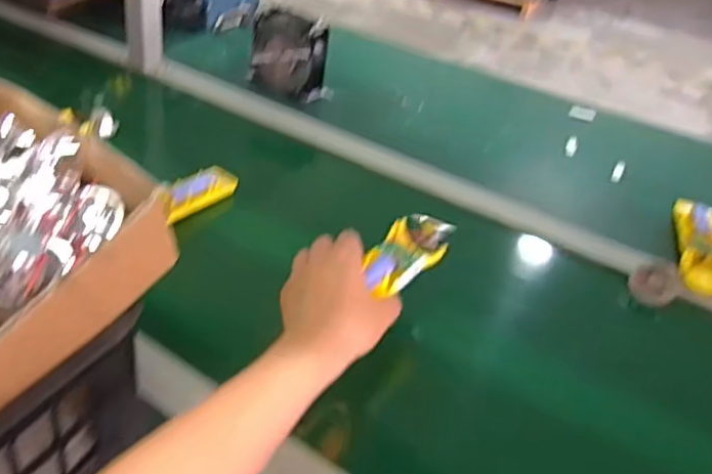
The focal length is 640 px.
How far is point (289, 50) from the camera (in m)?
1.002
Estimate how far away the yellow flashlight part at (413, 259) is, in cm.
60.0
